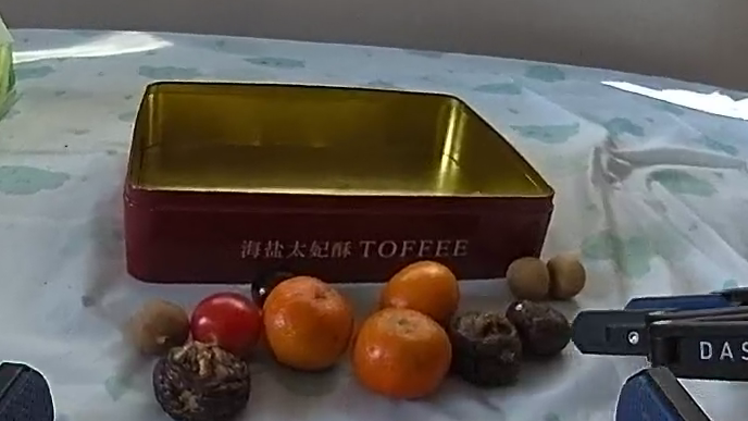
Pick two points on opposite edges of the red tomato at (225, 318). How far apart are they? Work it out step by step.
Actual size ≈ 3.0 cm
Endpoints: (196, 308), (262, 332)
Apparent size = √((262 − 196)² + (332 − 308)²) = 70 px
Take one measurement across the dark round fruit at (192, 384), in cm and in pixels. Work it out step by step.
Actual size ≈ 3.8 cm
Endpoints: (153, 384), (250, 384)
Apparent size = 250 − 153 = 97 px
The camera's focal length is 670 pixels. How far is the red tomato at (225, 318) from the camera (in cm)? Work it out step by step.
Depth = focal length × actual size / apparent size = 670 × 3.0 / 70 = 28.7 cm
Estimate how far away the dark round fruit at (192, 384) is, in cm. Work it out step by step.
Depth = focal length × actual size / apparent size = 670 × 3.8 / 97 = 26.2 cm
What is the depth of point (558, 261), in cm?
35.6
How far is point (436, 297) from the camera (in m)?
0.304
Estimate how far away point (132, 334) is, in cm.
28.6
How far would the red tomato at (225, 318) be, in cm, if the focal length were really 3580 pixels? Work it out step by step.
Depth = focal length × actual size / apparent size = 3580 × 3.0 / 70 = 153.4 cm
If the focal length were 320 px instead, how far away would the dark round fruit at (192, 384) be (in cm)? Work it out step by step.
Depth = focal length × actual size / apparent size = 320 × 3.8 / 97 = 12.5 cm
